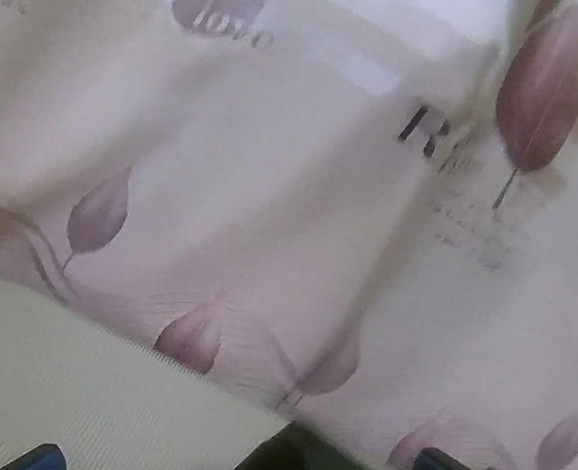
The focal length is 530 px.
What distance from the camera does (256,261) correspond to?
46.2 centimetres

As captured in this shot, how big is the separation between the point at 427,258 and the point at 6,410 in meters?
0.324

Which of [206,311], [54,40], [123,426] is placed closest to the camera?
[123,426]

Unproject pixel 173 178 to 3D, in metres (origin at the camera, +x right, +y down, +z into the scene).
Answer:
(-0.101, -0.051, 0.456)

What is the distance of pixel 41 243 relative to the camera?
0.469 metres

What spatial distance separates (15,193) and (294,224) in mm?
255

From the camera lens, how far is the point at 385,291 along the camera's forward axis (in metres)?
0.421

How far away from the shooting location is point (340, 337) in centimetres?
44.7

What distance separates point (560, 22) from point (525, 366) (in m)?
0.304

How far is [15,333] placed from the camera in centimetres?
38.2

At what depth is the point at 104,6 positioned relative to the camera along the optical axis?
0.399 meters

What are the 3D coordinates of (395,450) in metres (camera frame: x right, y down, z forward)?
(0.107, 0.204, 0.472)

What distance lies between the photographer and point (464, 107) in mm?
425

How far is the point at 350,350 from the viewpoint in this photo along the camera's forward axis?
0.437 meters

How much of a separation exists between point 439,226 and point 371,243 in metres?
0.079

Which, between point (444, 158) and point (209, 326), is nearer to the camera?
point (444, 158)

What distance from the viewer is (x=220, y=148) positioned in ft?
1.475

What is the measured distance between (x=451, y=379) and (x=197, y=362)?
0.776 ft

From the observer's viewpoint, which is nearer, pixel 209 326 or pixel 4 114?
pixel 4 114

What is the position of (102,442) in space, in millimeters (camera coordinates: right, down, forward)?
(-122, 134, 311)

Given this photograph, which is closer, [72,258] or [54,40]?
[54,40]

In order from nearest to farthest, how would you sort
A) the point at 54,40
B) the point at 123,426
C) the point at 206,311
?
the point at 123,426 < the point at 54,40 < the point at 206,311

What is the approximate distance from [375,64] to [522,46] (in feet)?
0.419
